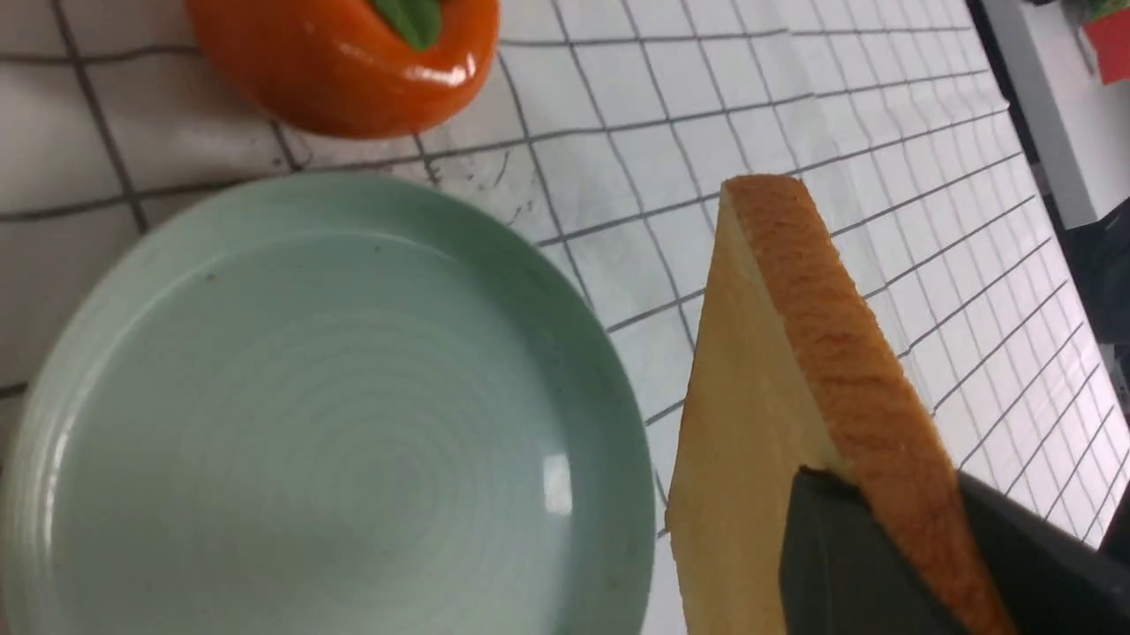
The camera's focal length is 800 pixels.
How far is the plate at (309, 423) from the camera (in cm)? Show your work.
True span ≈ 18.5 cm
Edge pixels: (26, 404), (636, 404)
Span in the image = 636 − 26 = 610 px
Distance = focal length × true span / span in the image = 800 × 18.5 / 610 = 24.3 cm
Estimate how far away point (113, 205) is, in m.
0.208
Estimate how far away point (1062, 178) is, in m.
0.926
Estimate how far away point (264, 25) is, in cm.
21.2
